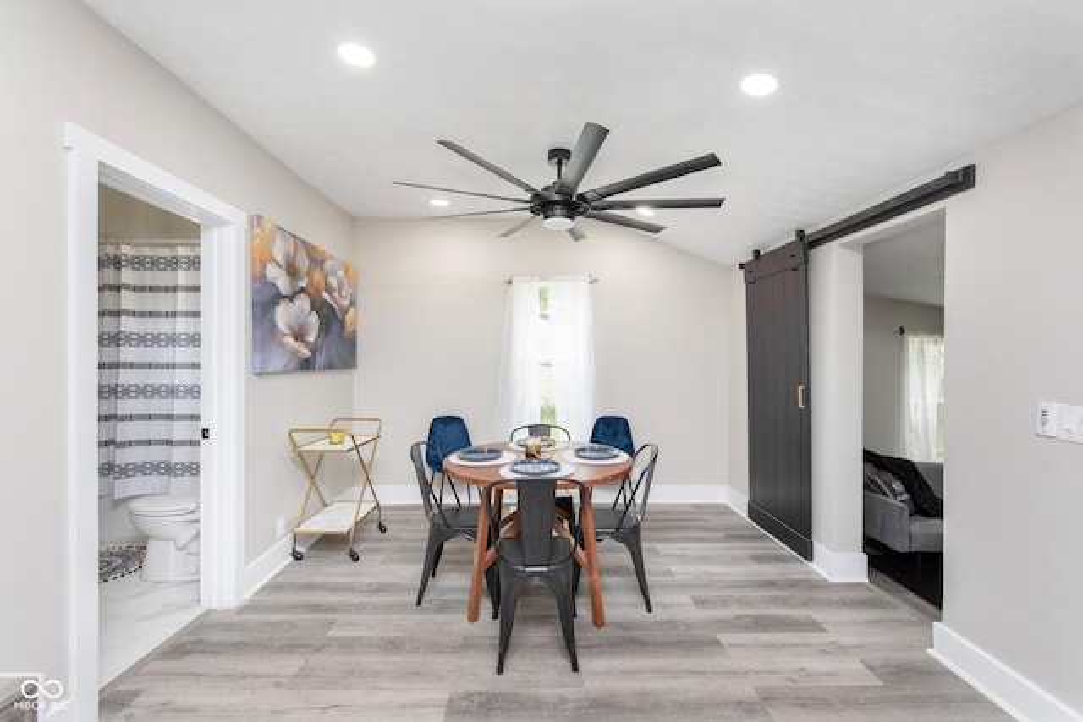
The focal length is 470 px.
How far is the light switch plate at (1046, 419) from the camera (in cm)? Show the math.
Opposite edges: (1047, 401), (1045, 436)
Real size ~ 13.3 cm
Size in the image = sqrt((1047 - 1045)**2 + (436 - 401)**2) = 35 px
Depth = focal length * real size / size in the image = 470 * 13.3 / 35 = 178.6 cm
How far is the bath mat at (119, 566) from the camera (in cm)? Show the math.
Opposite edges: (98, 562), (143, 562)
Real size ~ 29.7 cm
Size in the image = 143 - 98 = 45 px
Depth = focal length * real size / size in the image = 470 * 29.7 / 45 = 310.2 cm
